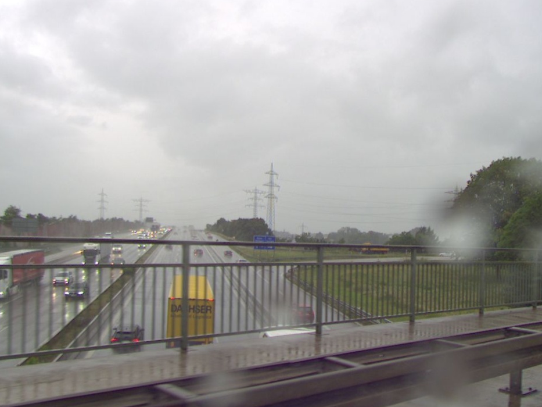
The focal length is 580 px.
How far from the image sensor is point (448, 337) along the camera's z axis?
8.37m

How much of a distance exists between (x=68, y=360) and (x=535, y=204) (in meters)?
55.9

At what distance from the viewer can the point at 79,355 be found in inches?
1305

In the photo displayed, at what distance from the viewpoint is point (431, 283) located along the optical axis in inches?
410

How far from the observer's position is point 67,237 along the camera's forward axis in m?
6.11

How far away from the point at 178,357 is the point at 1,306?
26.1 meters

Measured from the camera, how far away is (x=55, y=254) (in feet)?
19.9

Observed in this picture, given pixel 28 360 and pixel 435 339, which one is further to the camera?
pixel 28 360

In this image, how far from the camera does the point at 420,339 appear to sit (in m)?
7.94

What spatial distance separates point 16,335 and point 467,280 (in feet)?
27.6

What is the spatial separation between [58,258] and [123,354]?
2615 cm

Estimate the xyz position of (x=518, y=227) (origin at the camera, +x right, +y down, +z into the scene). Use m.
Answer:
(29.00, 2.74, 67.51)

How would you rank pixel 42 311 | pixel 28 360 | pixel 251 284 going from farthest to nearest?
pixel 28 360 > pixel 251 284 > pixel 42 311

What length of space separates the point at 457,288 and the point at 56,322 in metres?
7.50

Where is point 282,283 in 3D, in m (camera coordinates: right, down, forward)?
(0.15, 1.09, 8.06)

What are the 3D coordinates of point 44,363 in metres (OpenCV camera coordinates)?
(-10.83, 7.35, 27.05)

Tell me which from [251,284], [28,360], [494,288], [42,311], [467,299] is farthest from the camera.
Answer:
[28,360]

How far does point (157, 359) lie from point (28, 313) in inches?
795

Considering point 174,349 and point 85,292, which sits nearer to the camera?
point 85,292

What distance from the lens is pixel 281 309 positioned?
805cm

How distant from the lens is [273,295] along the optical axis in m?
7.90

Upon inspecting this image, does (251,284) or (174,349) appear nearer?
(251,284)

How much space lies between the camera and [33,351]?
29947 millimetres
